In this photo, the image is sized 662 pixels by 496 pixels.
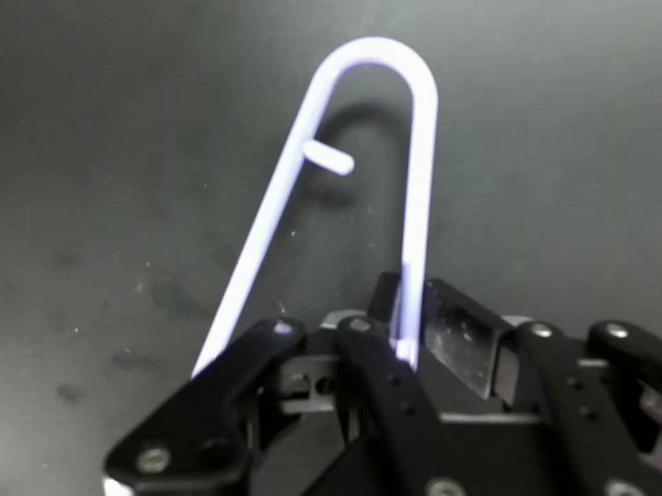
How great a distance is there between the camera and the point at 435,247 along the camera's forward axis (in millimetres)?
194

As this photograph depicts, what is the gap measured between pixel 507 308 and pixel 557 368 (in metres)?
0.095

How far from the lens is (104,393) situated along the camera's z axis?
0.202 meters

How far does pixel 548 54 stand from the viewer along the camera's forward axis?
185 mm

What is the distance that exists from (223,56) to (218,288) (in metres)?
0.087

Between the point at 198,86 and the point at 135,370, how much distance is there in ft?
0.374

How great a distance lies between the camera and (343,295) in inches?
7.71

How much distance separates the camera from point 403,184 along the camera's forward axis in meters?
0.191

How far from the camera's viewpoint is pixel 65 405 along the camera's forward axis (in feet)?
0.665

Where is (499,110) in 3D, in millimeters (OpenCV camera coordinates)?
(62, -51, 188)

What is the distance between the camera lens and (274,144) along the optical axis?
0.190 m

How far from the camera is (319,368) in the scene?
120mm

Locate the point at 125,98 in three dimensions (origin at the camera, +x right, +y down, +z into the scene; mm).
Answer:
(-77, -56, 188)

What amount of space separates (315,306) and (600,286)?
0.109m
